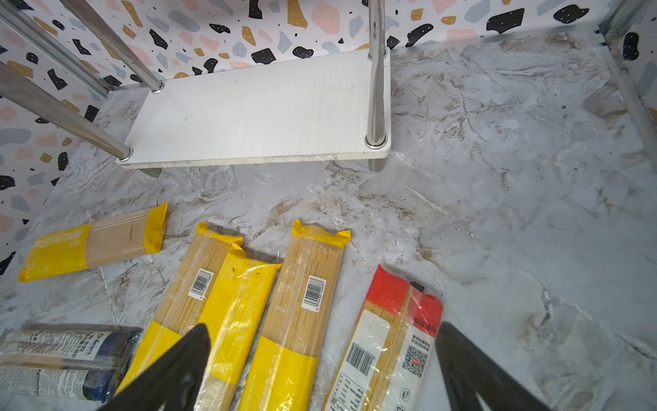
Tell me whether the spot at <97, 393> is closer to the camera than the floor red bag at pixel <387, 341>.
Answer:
No.
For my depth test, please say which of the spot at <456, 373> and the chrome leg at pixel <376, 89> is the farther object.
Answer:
chrome leg at pixel <376, 89>
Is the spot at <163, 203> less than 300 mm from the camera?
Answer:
No.
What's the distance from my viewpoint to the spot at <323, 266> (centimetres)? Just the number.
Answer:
30.8
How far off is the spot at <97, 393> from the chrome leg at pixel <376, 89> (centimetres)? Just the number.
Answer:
51.0
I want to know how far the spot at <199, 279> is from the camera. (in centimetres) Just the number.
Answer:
34.4
